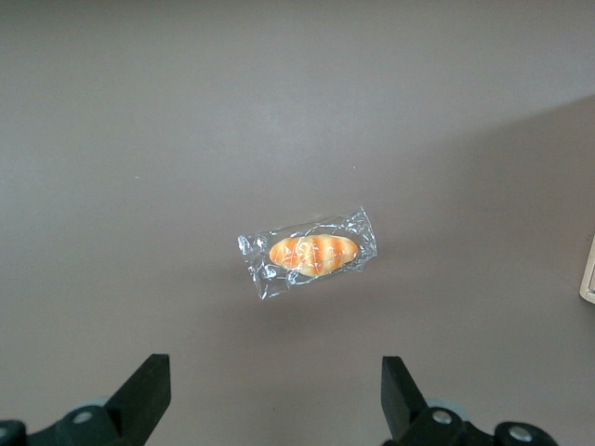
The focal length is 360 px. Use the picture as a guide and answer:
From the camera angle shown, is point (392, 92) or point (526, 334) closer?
point (392, 92)

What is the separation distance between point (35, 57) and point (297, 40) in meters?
0.38

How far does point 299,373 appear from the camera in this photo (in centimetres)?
59.5

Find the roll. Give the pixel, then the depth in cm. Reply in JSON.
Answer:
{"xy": [311, 254], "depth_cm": 53.5}

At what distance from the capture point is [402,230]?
0.56 metres

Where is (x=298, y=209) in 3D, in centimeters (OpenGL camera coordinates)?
(-0.2, 2.8, -55.5)

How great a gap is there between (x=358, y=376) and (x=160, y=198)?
1.407ft

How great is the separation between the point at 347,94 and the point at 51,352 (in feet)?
2.07

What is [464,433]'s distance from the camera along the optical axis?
0.10 meters

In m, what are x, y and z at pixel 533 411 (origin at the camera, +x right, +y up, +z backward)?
(0.391, -0.308, -0.601)

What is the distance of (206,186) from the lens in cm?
55.1

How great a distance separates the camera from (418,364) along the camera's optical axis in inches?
23.25

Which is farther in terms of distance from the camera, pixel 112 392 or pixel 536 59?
pixel 112 392

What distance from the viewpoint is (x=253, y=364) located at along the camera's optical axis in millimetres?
593

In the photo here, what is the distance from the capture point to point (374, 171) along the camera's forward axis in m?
0.55

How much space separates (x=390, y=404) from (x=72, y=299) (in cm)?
60.3

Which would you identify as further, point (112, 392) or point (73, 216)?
point (112, 392)

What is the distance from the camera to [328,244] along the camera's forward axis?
0.53 m
